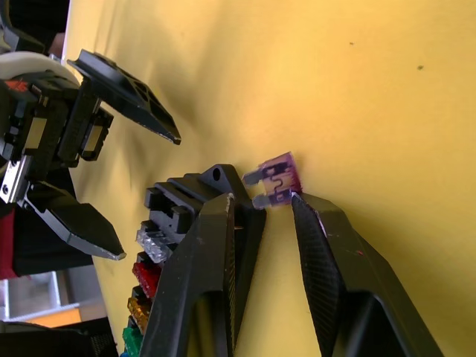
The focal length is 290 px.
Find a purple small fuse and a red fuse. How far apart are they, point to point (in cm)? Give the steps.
Purple small fuse: at (277, 172), depth ≈ 10.4 cm
Red fuse: at (147, 273), depth ≈ 13.0 cm
Offset across the image ≈ 7.1 cm
Depth offset = 13.0 − 10.4 = 2.6 cm
Distance = √(offset across the image² + depth offset²) = √(7.1² + 2.6²) = 7.6 cm
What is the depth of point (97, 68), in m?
0.154
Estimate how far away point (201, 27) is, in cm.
15.3
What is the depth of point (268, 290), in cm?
11.4
